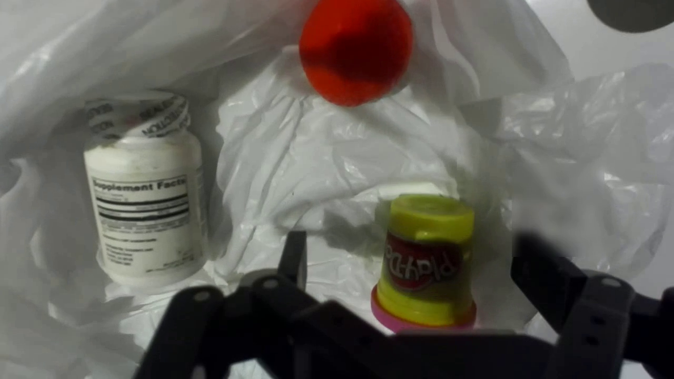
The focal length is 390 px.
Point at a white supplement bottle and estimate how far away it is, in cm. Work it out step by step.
Position in the image: (144, 149)
Endpoints: (134, 94), (160, 285)
Span in the image = sqrt((160 - 134)^2 + (285 - 94)^2) = 193 px
Physical span: about 8.2 cm
Depth = focal length * physical span / span in the image = 390 * 8.2 / 193 = 16.6 cm
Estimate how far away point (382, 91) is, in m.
0.150
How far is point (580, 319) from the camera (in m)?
0.092
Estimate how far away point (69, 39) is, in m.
0.100
